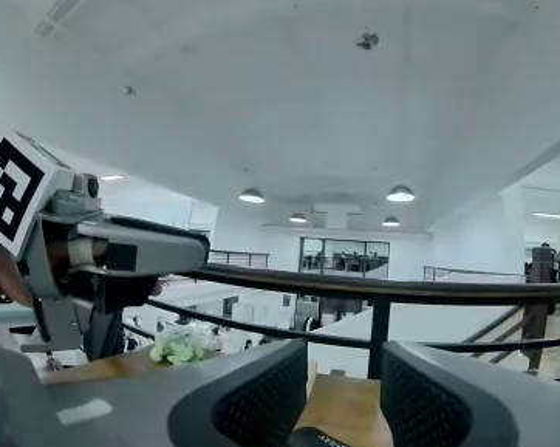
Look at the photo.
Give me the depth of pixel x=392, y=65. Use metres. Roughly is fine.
2.3 m

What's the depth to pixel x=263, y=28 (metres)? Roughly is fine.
2.3 m

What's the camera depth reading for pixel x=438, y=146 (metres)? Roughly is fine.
3.4 m

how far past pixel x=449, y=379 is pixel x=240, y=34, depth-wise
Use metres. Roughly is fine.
2.4 m

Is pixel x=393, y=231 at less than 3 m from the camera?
No

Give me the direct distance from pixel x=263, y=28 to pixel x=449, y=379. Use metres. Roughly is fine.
3.2 m

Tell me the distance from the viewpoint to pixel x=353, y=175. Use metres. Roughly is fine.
4.9 m

